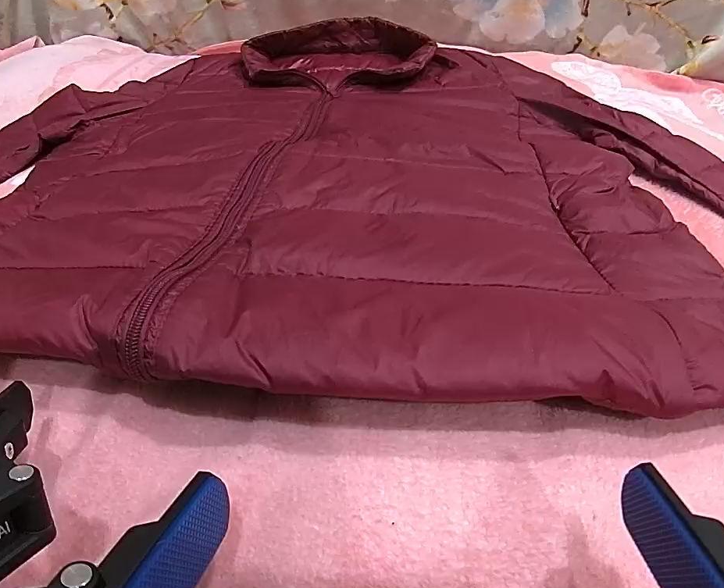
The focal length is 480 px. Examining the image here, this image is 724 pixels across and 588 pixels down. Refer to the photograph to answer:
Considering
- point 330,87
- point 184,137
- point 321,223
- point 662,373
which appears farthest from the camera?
point 330,87

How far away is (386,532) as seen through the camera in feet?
0.422

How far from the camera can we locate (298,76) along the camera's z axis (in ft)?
1.655

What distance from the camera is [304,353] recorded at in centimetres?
14.7

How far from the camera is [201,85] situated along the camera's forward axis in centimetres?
50.5

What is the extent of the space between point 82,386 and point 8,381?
0.048m

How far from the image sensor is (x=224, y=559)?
0.122 meters

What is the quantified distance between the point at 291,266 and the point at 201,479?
0.105 m

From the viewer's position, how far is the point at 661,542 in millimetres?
76

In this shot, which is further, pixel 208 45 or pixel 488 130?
pixel 208 45

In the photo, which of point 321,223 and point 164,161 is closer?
point 321,223

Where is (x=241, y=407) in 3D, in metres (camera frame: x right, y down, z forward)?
(-0.045, 0.040, 0.168)

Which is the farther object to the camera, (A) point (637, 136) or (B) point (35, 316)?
(A) point (637, 136)

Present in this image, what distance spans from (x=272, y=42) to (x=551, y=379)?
568 mm

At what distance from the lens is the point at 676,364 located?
140 mm

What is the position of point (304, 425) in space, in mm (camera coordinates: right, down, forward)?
(-21, 45, 162)

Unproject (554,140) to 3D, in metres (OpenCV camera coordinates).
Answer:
(0.148, -0.123, 0.343)

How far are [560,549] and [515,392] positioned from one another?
2.01 inches

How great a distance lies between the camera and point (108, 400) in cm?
17.0

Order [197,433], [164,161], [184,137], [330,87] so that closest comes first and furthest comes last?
[197,433] < [164,161] < [184,137] < [330,87]

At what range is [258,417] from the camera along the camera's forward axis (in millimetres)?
165

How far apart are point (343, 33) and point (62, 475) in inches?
23.00

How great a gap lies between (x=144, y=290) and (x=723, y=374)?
0.223 meters
